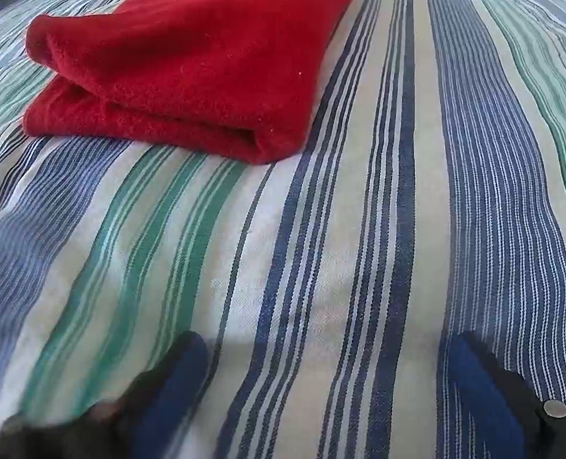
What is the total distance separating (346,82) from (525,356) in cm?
14.5

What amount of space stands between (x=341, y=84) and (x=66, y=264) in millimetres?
145

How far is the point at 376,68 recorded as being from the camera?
0.172 meters

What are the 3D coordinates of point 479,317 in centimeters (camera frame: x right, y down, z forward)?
(5.5, 2.5, 8.7)

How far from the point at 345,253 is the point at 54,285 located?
99mm

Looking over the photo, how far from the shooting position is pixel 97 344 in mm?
91

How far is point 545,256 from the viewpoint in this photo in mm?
99

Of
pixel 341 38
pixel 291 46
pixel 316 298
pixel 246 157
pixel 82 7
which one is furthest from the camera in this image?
pixel 82 7

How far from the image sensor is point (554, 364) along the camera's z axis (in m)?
0.076

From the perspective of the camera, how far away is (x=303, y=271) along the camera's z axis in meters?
0.102

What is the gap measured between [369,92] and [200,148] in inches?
3.29

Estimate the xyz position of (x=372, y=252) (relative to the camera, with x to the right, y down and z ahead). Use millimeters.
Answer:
(27, 7, 104)

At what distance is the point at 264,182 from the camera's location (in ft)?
0.411

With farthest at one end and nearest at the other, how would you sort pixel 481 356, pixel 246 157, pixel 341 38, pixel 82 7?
pixel 82 7, pixel 341 38, pixel 246 157, pixel 481 356

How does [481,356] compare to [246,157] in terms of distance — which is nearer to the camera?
[481,356]

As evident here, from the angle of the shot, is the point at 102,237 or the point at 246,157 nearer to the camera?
the point at 102,237

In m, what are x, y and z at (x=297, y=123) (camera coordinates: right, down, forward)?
(0.005, -0.043, 0.140)

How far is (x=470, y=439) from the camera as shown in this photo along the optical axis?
6.8 cm

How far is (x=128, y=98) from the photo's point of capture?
15.2 centimetres

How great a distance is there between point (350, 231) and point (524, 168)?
88 mm

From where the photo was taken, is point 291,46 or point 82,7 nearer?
point 291,46

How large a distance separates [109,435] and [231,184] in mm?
92

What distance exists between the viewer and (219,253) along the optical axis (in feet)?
0.352
